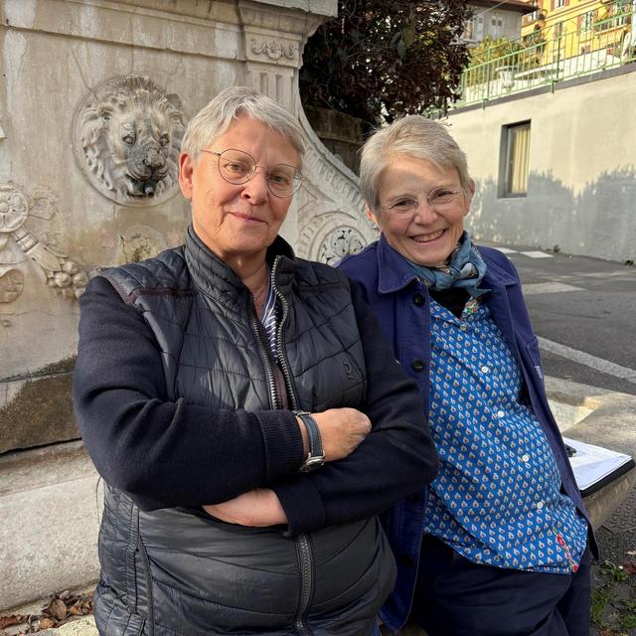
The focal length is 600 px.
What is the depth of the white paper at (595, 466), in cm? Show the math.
Edges: (570, 463), (635, 463)
Physical span ~ 26.5 cm
Span in pixels = 635 - 570 = 65 px
Distance from the camera = focal length * physical span / span in pixels = 600 * 26.5 / 65 = 244.6 cm
